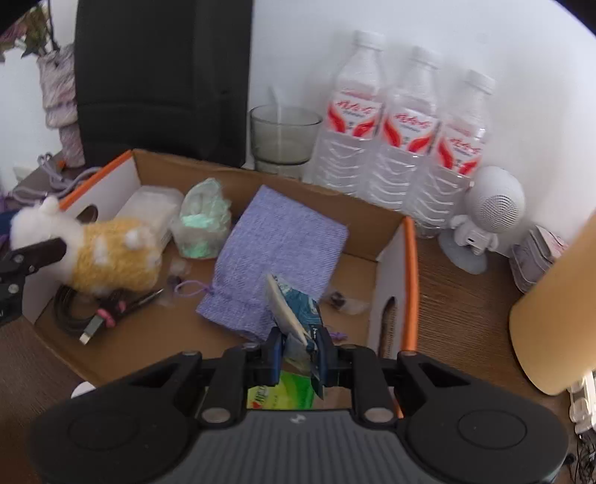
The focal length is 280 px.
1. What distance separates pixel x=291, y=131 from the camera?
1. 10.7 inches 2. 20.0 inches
1
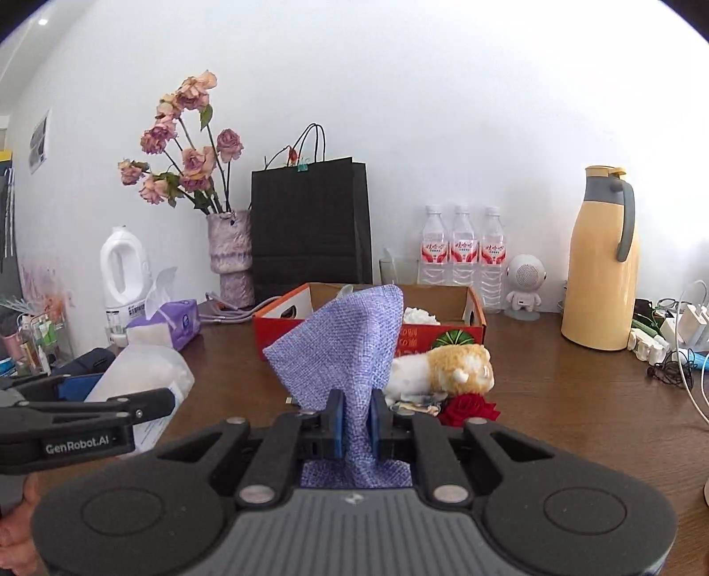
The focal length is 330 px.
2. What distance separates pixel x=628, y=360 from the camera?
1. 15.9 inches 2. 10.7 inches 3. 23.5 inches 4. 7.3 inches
1
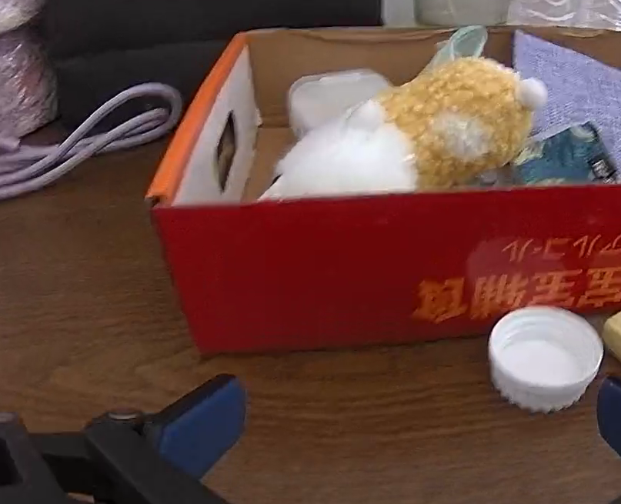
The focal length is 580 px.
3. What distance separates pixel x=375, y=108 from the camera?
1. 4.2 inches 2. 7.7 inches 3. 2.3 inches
2
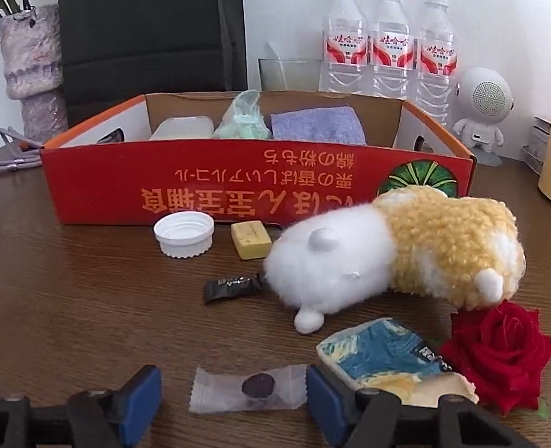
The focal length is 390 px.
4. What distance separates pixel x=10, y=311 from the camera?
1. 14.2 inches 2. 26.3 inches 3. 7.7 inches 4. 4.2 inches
3
